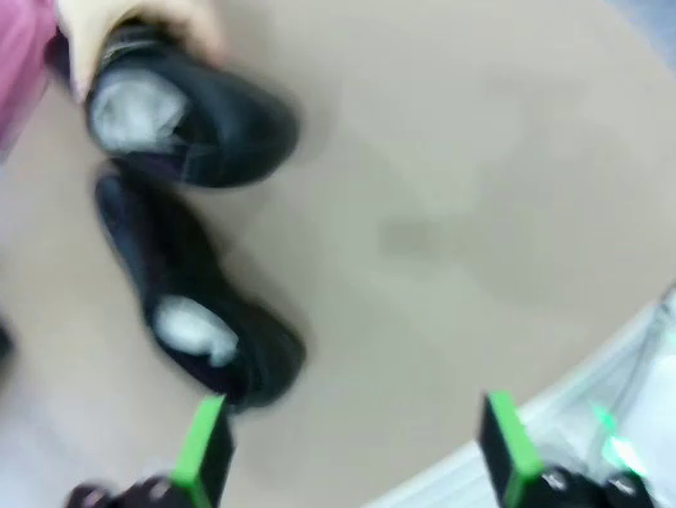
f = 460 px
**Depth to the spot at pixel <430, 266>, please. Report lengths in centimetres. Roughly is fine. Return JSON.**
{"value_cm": 37}

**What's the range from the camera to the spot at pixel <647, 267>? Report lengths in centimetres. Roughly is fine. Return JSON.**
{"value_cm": 33}

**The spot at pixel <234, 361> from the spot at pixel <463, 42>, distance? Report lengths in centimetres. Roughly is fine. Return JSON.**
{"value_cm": 31}

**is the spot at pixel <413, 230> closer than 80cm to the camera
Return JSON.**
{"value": true}

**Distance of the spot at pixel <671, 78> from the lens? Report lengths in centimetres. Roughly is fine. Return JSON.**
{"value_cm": 30}

